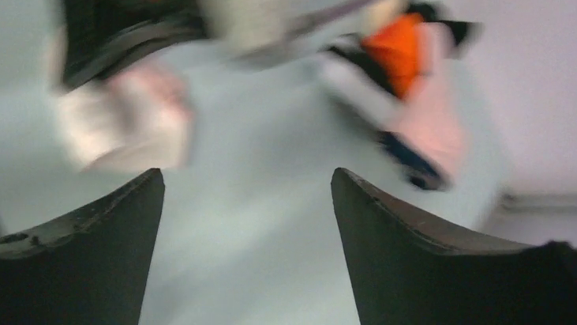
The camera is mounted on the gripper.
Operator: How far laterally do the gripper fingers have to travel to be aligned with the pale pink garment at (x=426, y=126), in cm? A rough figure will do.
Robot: Right 21 centimeters.
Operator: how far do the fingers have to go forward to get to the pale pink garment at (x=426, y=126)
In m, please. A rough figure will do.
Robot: ~0.18 meters.
